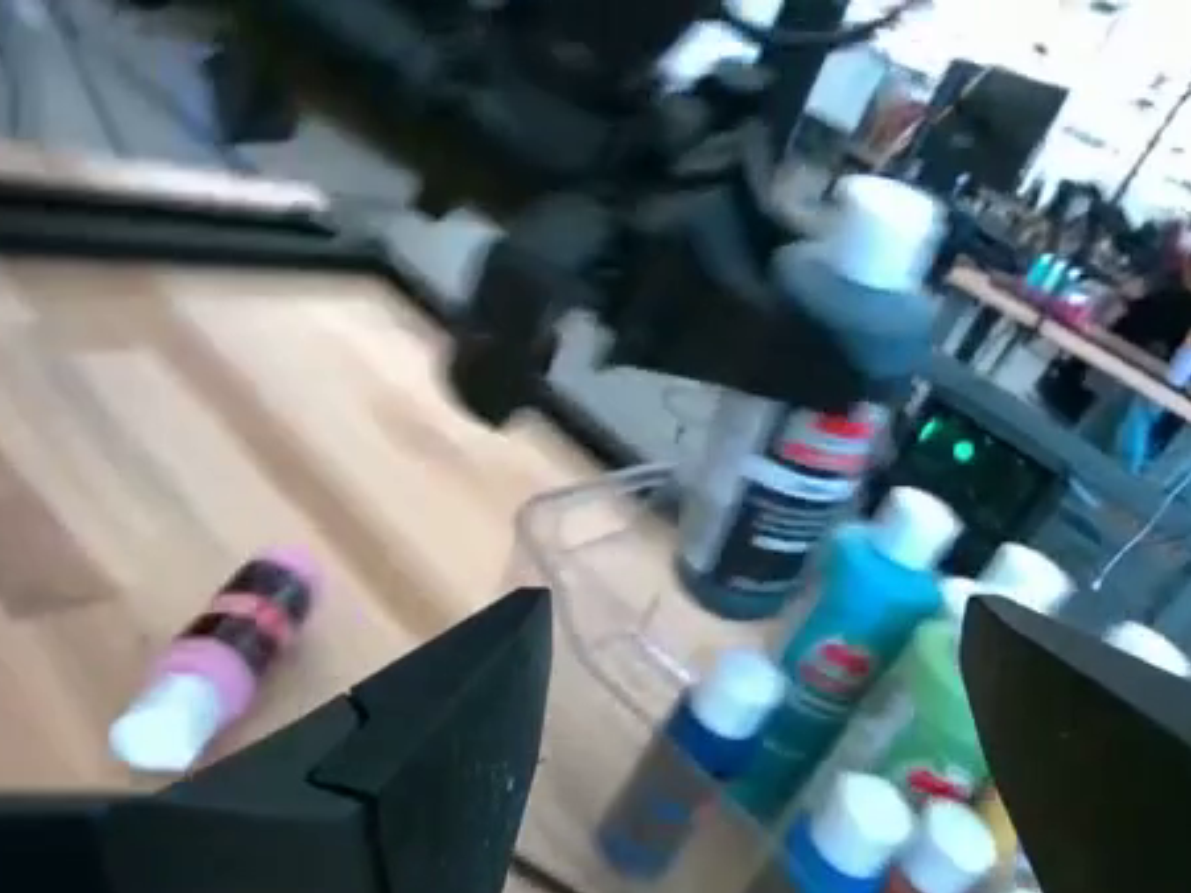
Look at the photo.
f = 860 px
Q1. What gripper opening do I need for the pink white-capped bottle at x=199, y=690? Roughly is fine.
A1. approx. 3 cm

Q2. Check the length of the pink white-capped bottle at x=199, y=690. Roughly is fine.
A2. approx. 10 cm

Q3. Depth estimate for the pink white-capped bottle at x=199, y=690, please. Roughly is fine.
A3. approx. 29 cm

